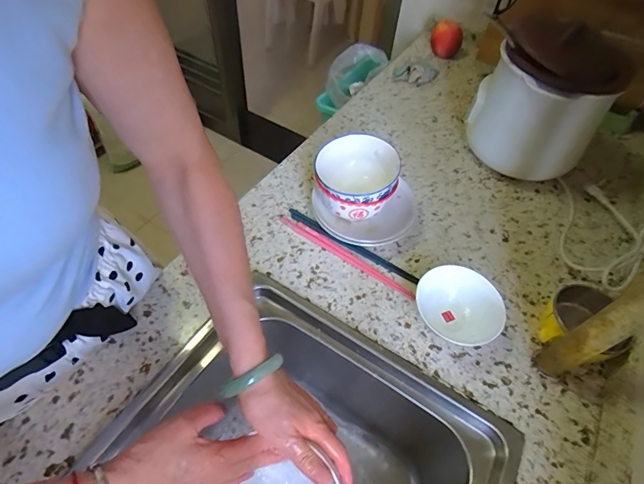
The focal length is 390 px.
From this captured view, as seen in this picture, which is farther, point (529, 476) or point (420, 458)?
point (420, 458)

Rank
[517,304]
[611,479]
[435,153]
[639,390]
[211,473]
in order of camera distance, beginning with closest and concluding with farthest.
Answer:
[211,473] → [611,479] → [639,390] → [517,304] → [435,153]

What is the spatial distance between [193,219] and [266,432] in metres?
0.206

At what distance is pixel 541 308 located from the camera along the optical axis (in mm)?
557

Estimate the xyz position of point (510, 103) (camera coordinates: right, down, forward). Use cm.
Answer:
(31.0, -22.8, 63.7)

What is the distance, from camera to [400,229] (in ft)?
2.017

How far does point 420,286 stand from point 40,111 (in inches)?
18.51

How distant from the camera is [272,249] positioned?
0.590m

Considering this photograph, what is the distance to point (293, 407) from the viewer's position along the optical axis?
0.357 meters

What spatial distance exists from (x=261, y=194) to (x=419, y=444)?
461mm

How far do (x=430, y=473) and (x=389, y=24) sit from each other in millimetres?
1130

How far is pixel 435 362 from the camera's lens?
19.71 inches

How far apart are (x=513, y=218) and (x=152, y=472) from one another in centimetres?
62.3

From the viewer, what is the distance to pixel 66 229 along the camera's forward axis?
9.45 inches

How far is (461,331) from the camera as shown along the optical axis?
20.61 inches

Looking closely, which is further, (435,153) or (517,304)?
(435,153)

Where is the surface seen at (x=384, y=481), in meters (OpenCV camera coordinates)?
(0.093, 0.358, 0.581)

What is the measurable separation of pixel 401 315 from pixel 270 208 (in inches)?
10.63

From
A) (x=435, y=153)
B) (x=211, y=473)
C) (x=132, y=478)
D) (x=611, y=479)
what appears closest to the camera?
(x=132, y=478)

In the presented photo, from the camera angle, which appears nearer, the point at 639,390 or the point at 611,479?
the point at 611,479

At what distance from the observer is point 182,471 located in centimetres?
32.5

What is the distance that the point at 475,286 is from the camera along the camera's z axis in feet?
1.709

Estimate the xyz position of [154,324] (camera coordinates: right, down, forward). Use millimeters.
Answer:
(-220, 107, 507)
